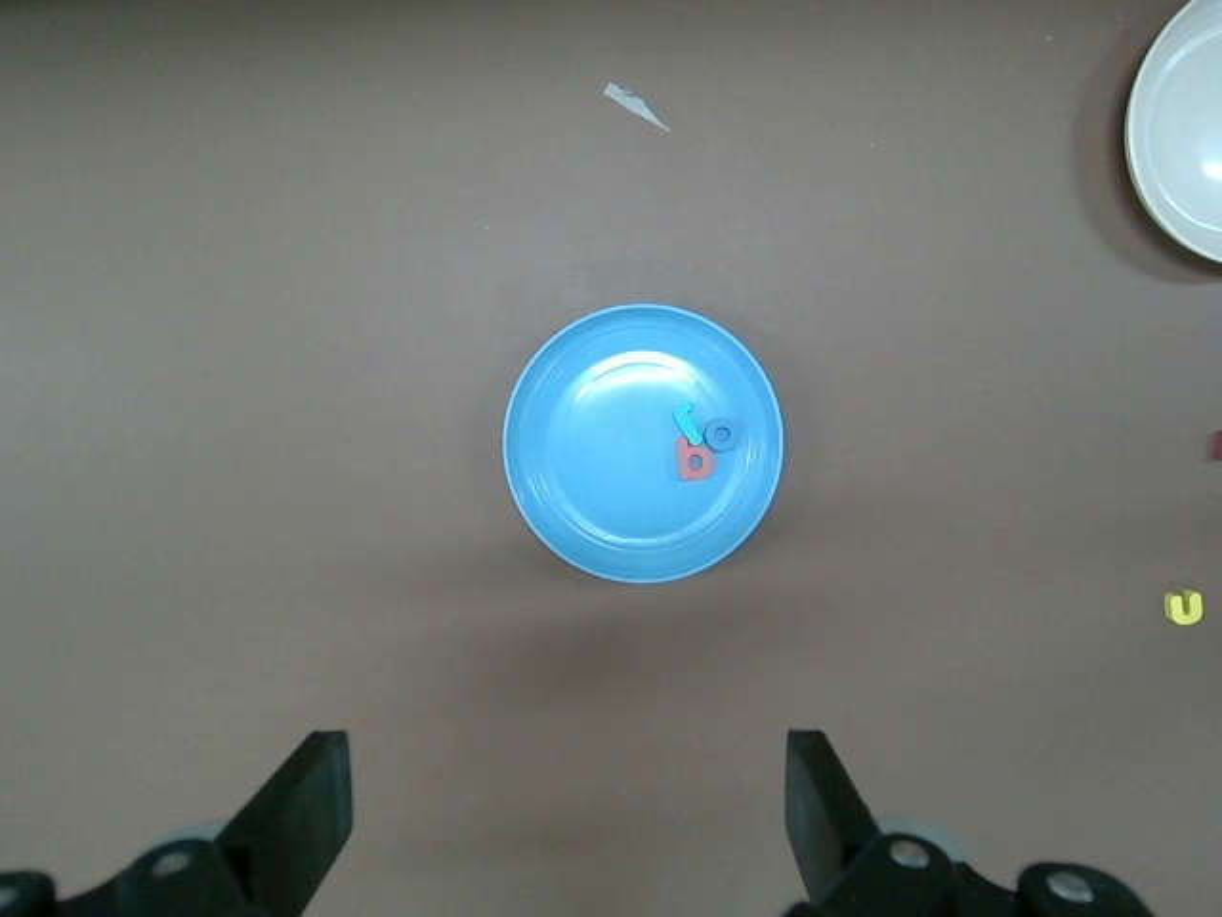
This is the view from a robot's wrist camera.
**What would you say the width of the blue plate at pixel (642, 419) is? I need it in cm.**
19.7cm

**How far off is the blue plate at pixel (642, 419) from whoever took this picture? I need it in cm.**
53.7cm

